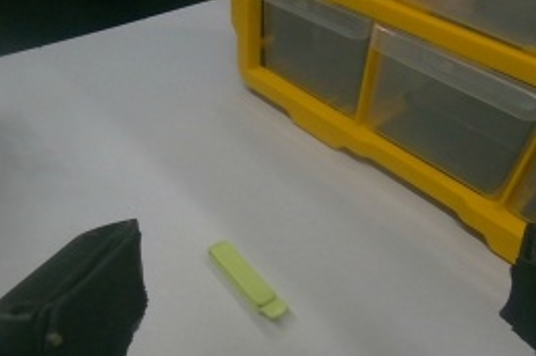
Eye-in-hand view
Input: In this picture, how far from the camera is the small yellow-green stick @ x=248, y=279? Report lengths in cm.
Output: 25.9cm
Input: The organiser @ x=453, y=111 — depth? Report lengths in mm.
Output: 281mm
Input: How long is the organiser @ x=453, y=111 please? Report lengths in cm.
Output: 10.7cm
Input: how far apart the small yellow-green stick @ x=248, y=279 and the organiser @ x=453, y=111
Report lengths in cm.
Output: 16.6cm
